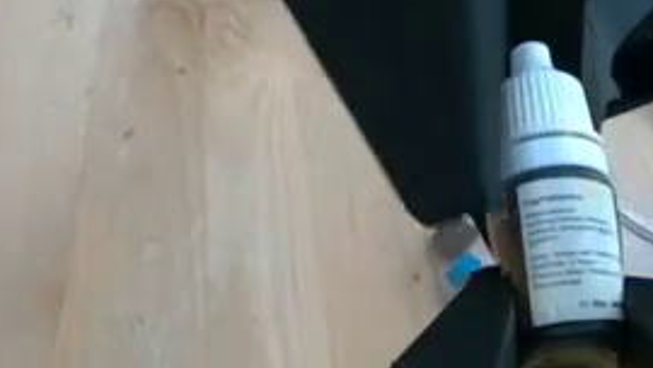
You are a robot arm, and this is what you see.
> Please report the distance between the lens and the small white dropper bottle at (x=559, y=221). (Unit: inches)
Approx. 3.6 inches.
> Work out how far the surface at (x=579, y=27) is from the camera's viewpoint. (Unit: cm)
Approx. 13.2 centimetres.
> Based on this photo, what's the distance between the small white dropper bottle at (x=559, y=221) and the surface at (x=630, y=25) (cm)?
Approx. 6.7 centimetres.
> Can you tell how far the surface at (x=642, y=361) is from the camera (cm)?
Approx. 8.2 centimetres.
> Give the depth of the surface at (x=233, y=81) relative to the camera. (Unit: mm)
Approx. 401 millimetres.
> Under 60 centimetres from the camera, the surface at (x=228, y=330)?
Yes.
